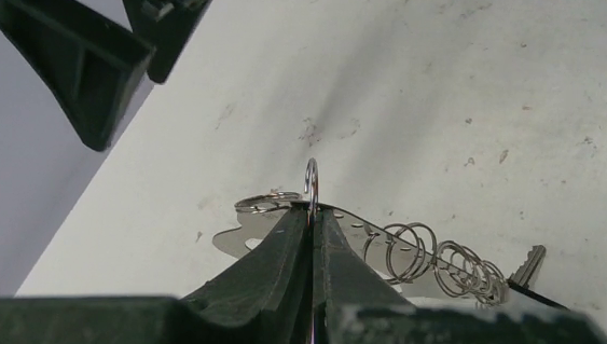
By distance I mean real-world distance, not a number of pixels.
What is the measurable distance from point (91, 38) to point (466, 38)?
308 mm

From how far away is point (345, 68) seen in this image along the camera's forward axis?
47.3cm

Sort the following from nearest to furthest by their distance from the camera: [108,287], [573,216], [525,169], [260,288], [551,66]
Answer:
[260,288], [573,216], [525,169], [551,66], [108,287]

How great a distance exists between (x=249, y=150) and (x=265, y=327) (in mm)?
440

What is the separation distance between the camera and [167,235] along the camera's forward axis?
50.8cm

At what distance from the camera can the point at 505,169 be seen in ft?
1.049

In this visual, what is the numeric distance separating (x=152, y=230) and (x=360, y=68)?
288mm

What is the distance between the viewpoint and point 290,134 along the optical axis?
1.551ft

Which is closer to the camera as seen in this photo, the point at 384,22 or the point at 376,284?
the point at 376,284

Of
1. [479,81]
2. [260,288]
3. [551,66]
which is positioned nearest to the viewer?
[260,288]

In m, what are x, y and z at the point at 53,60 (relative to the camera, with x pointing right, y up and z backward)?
(-0.123, 0.055, -0.235)

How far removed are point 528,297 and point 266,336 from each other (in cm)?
25.5

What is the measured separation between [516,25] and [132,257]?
17.67 inches

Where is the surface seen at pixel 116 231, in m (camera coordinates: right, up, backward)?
(-0.221, -0.070, -0.567)

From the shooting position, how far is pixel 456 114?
36.6 centimetres

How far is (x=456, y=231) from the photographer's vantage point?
0.319 m

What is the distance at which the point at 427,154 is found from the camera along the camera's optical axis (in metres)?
0.364

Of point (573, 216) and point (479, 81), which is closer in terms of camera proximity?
point (573, 216)

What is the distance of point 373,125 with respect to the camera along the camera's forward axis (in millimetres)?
413

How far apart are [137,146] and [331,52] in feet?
1.011

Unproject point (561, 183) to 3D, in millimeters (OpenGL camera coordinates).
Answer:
(167, -8, -293)

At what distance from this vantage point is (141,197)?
572 mm

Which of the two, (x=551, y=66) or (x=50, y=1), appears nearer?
(x=50, y=1)
